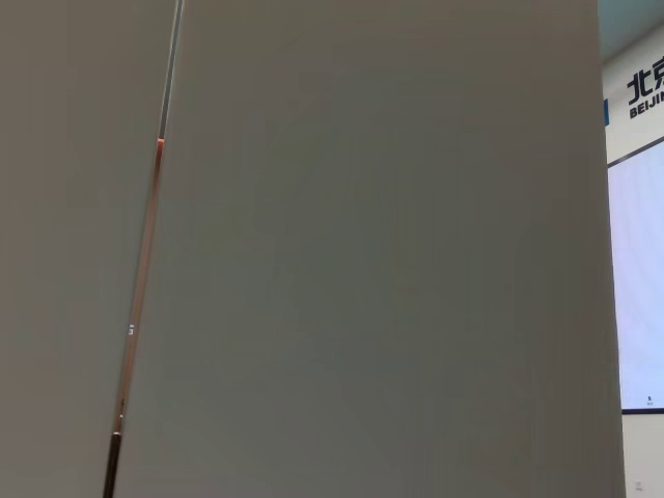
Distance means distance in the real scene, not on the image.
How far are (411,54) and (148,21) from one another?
0.217m

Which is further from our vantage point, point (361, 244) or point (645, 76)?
point (645, 76)

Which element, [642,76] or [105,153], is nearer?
[105,153]

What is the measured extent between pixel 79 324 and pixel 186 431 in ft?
0.319

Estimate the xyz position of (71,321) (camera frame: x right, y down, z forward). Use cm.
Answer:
(-17.1, 4.5, 40.3)

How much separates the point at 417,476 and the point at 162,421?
7.49 inches

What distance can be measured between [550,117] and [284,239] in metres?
0.290

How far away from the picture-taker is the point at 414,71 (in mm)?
542

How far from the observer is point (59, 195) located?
41.7cm

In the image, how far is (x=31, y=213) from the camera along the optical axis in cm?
40.9

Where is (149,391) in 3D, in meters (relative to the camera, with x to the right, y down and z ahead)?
(-0.123, 0.092, 0.410)

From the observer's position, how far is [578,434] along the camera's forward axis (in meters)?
0.527

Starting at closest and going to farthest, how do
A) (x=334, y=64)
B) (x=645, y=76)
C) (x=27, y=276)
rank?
1. (x=27, y=276)
2. (x=334, y=64)
3. (x=645, y=76)

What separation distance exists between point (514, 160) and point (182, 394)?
13.62 inches

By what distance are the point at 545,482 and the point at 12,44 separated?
508 millimetres

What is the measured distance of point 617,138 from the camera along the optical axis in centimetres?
555.8

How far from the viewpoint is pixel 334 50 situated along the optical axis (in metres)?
0.517

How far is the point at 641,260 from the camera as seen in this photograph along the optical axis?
5.146 metres

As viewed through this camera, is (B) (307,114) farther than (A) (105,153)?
Yes

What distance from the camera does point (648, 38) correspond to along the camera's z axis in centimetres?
526.3

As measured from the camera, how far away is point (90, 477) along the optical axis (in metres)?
0.386

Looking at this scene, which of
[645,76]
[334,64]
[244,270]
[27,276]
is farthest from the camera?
[645,76]

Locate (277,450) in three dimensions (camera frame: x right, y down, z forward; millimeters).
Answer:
(-42, 137, 432)
